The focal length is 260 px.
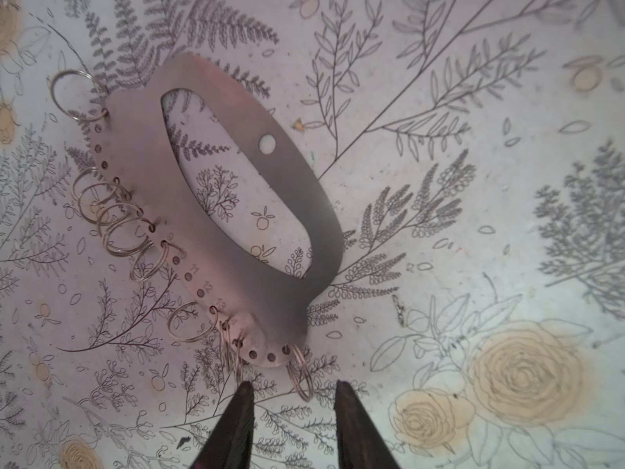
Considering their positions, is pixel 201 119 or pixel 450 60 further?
pixel 201 119

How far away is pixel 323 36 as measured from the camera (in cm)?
10.9

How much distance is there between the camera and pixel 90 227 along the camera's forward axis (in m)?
0.14

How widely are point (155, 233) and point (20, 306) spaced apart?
0.12 m

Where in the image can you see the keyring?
(152,228)

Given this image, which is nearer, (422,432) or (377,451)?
(377,451)

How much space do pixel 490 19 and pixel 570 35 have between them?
24 millimetres

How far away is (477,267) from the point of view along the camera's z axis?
0.10 meters

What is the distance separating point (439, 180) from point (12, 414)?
0.31 metres

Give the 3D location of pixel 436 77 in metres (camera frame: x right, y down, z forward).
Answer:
(0.045, -0.054, 0.103)

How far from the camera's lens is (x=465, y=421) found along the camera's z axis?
0.11 meters

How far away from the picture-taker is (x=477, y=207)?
4.08 inches

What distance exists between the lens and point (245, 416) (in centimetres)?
7.6

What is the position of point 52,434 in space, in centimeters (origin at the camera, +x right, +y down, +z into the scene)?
(-18.1, 13.0, 16.4)

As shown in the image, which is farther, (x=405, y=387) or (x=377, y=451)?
(x=405, y=387)

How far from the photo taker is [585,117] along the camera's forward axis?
0.10 m

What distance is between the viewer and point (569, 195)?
0.322ft

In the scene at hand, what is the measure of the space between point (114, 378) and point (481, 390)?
0.637 feet
